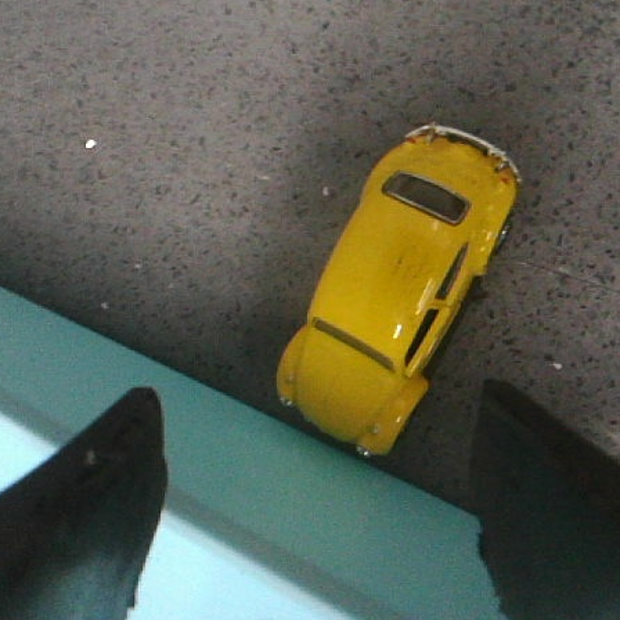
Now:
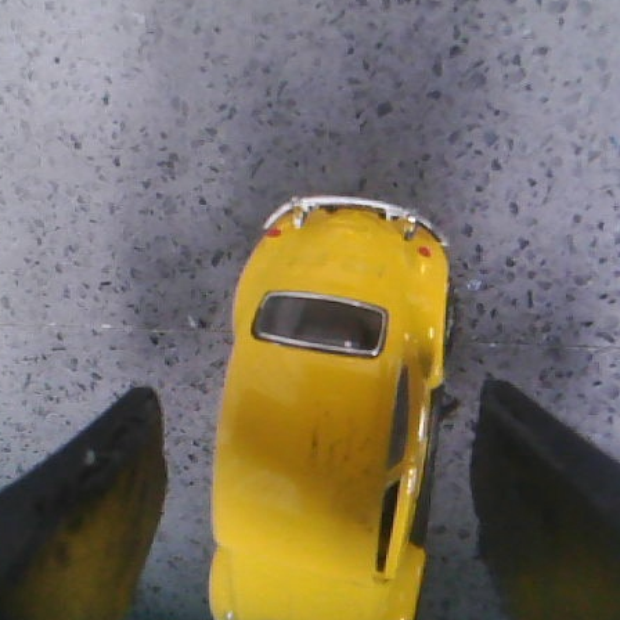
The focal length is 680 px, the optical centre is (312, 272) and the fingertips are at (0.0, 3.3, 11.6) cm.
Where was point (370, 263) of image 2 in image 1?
[469, 174]
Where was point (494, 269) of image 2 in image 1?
[544, 214]
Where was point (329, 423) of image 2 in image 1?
[413, 252]
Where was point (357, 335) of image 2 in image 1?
[447, 210]
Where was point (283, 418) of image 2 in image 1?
[384, 241]
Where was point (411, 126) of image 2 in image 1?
[524, 104]
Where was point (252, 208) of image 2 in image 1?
[396, 127]
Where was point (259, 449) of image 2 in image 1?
[363, 255]
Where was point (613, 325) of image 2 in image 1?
[607, 272]
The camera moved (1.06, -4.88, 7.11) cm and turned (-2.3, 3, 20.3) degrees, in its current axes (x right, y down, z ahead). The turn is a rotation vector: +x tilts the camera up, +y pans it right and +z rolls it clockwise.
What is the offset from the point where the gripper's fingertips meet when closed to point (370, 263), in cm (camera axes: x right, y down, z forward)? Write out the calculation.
Match in image 1: (469, 174)
Lens distortion: small
Without the rotation = (469, 174) rotated by (2.3, -3, -20.3) degrees = (385, 105)
Parallax in y = 105 - 263 = -158 px
Pixels from centre = 105 - 272 = -167 px
Depth = (focal length * move down - pixels from centre * move ahead) / parallax = (680 * (-4.88) - (-167) * 7.11) / (-158) = (-3318.4 - (-1187.37)) / (-158) = -2131.03 / (-158) = 13.5 cm
Right of the camera = (x - centre x) * depth / focal length = (370 - 312) * 13.5 / 680 = 1.2 cm
Down from the camera = (y - centre y) * depth / focal length = (263 - 272) * 13.5 / 680 = -0.2 cm
Offset = (right, down, depth) - fingertips = (1.2, -0.2, 13.5) - (0.0, 3.3, 11.6) = (1.2, -3.5, 1.9) cm
If I closed now, would that point be between the fingertips? no
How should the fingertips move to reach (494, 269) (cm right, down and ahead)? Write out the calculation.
Match in image 1: (544, 214)
Lens distortion: small
Without the rotation = (544, 214) rotated by (2.3, -3, -20.3) degrees = (468, 118)
Parallax in y = 118 - 269 = -151 px
Pixels from centre = 118 - 272 = -154 px
Depth = (focal length * move down - pixels from centre * move ahead) / parallax = (680 * (-4.88) - (-154) * 7.11) / (-151) = (-3318.4 - (-1094.94)) / (-151) = -2223.46 / (-151) = 14.7 cm
Right of the camera = (x - centre x) * depth / focal length = (494 - 312) * 14.7 / 680 = 3.9 cm
Down from the camera = (y - centre y) * depth / focal length = (269 - 272) * 14.7 / 680 = -0.1 cm
Offset = (right, down, depth) - fingertips = (3.9, -0.1, 14.7) - (0.0, 3.3, 11.6) = (3.9, -3.4, 3.1) cm
If I closed now, would that point be between the fingertips? no
